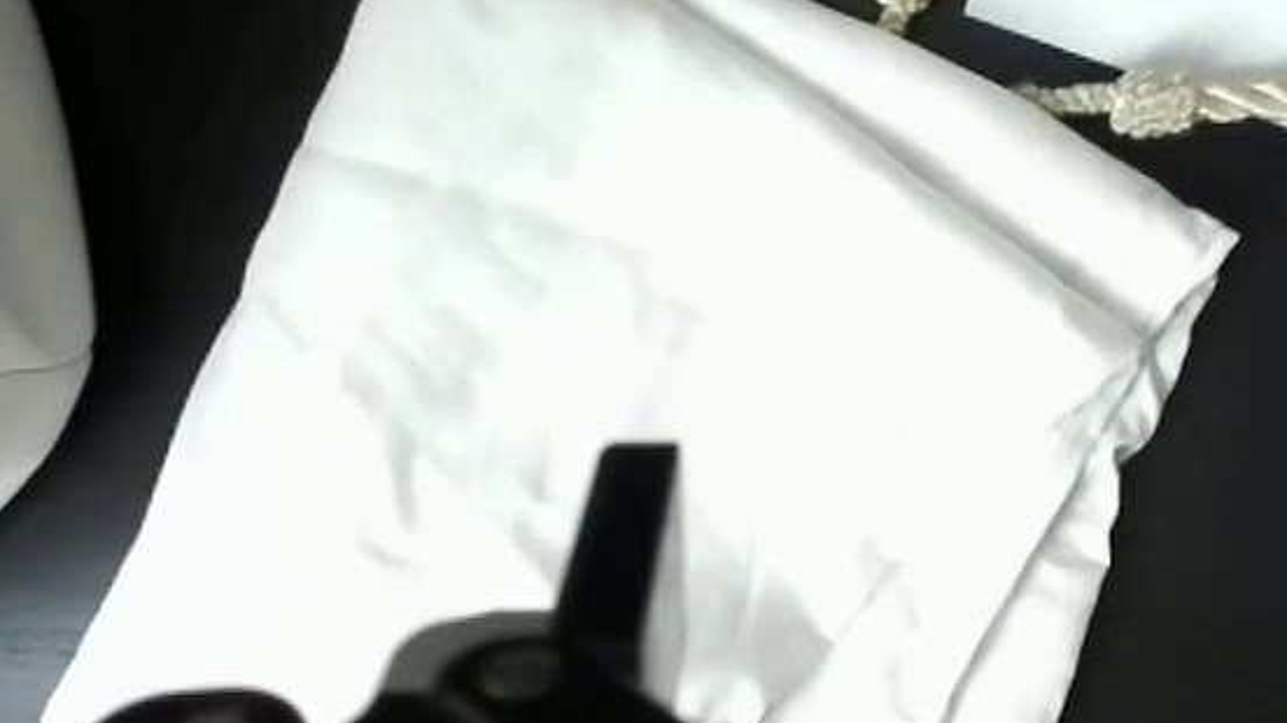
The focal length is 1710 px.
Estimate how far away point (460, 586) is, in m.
0.470
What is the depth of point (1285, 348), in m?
0.459
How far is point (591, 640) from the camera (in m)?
0.124
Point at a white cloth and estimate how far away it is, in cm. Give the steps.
Pixel: (672, 215)
Edge pixels: (246, 292), (1076, 654)
Apparent span = sqrt((1076 - 246)^2 + (654 - 292)^2) = 906 px
True span: about 25.2 cm
Depth = focal length * true span / apparent span = 1710 * 25.2 / 906 = 47.6 cm
